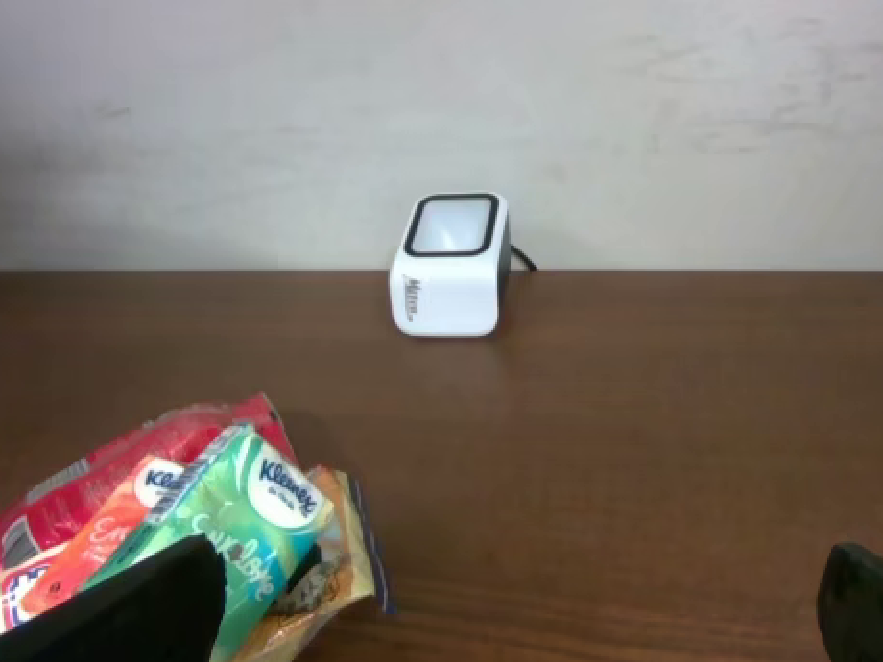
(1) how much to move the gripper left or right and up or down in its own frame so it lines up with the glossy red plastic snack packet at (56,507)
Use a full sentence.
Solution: It's 232 mm to the left and 132 mm down in the gripper's frame.
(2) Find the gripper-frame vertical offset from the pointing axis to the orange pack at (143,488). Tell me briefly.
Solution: It's 94 mm down.
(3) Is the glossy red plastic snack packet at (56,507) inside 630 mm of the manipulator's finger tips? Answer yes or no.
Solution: yes
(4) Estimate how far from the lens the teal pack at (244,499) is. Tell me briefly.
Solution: Somewhere near 234 mm.
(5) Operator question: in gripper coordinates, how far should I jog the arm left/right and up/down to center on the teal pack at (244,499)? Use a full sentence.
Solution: Move the gripper 104 mm to the left and 80 mm down.
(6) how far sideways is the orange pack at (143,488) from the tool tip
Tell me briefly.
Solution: 160 mm to the left, approximately.
